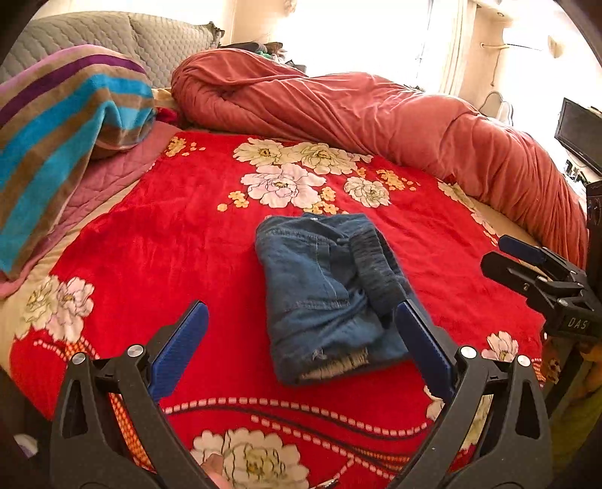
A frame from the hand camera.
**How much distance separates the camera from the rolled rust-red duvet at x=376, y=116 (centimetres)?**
57.2

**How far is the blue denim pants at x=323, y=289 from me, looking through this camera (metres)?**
0.207

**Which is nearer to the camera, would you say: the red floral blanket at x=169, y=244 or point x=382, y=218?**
red floral blanket at x=169, y=244

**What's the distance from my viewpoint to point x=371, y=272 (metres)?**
0.217

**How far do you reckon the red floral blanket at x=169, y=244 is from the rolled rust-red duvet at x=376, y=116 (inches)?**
24.0

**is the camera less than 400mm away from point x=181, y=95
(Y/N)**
N.

